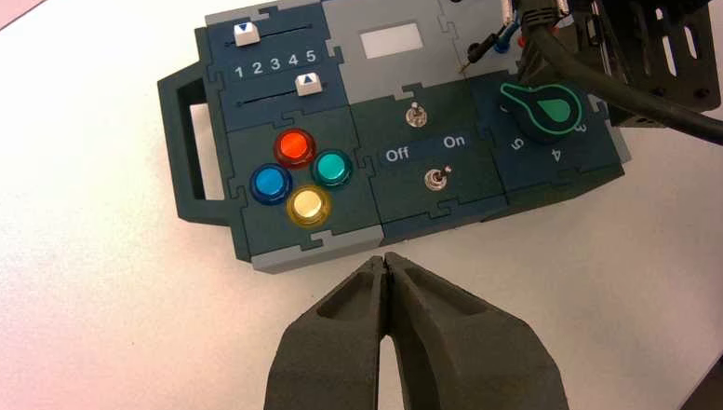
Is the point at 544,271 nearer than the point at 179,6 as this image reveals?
Yes

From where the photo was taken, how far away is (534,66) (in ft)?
0.891

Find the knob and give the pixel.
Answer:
[542,110]

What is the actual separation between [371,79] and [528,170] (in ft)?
0.474

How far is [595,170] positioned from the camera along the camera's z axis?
320 mm

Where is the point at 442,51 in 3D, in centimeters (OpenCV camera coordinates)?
(6.8, -12.9, 33.8)

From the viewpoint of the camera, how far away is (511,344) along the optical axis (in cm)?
7.6

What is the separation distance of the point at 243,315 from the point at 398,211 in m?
0.179

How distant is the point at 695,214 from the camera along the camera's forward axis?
40.8 cm

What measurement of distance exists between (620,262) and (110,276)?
48.9 cm

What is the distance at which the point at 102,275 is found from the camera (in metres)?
0.372

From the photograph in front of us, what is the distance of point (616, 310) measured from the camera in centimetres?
38.5

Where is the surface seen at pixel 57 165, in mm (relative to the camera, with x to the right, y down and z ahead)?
(-301, -39, 391)

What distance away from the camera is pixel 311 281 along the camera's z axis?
37.8 centimetres

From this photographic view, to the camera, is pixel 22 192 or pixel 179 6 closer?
pixel 22 192

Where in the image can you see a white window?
(392,42)

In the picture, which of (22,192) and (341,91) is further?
(22,192)

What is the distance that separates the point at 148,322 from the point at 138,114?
0.207m

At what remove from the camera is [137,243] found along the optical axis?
1.244 feet
